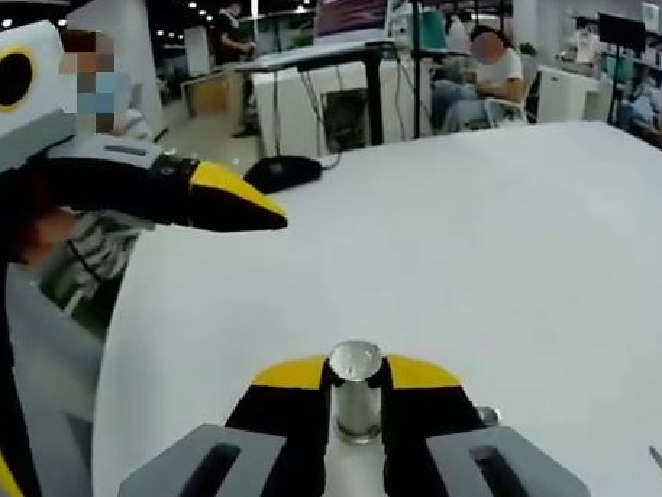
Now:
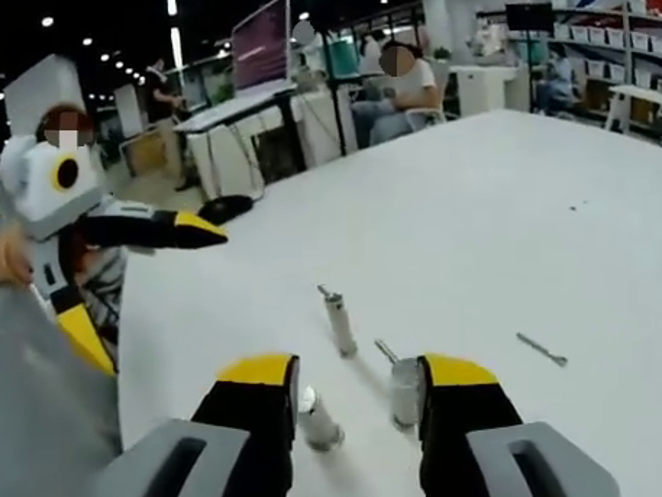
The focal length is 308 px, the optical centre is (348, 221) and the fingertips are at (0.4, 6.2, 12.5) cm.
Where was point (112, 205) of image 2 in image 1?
[91, 140]
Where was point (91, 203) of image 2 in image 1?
[57, 136]
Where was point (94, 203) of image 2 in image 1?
[63, 136]
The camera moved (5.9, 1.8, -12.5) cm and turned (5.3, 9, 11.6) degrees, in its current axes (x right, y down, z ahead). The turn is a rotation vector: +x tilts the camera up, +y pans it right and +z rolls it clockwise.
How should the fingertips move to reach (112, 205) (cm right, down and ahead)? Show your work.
Match in image 1: (91, 140)
Lens distortion: large, but it mostly cancels out here
Corrected for the turn = (91, 140) rotated by (-5.3, -9, -11.6) degrees = (-10, 225)
Parallax in x = -10 − 112 = -122 px
Pixels from centre = -10 − 348 = -358 px
Depth = (focal length × move right − pixels from centre × move ahead) / parallax = (308 × 5.9 − (-358) × (-12.5)) / (-122) = (1817.2 − 4475) / (-122) = -2657.8 / (-122) = 21.8 cm
Right of the camera ≈ -21.4 cm
Down from the camera ≈ -1.5 cm
From the fingertips = (right, down, depth) − fingertips = (-21.4, -1.5, 21.8) − (0.4, 6.2, 12.5) = (-21.8, -7.7, 9.3) cm
Between the fingers? no
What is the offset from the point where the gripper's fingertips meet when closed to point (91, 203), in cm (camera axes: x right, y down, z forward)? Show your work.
Match in image 1: (57, 136)
Lens distortion: too large to triangulate
Depth by eye ≈ 19.6 cm
Right of the camera ≈ -22.1 cm
Down from the camera ≈ -1.6 cm
From the fingertips = (right, down, depth) − fingertips = (-22.1, -1.6, 19.6) − (0.4, 6.2, 12.5) = (-22.5, -7.8, 7.1) cm
Between the fingers? no
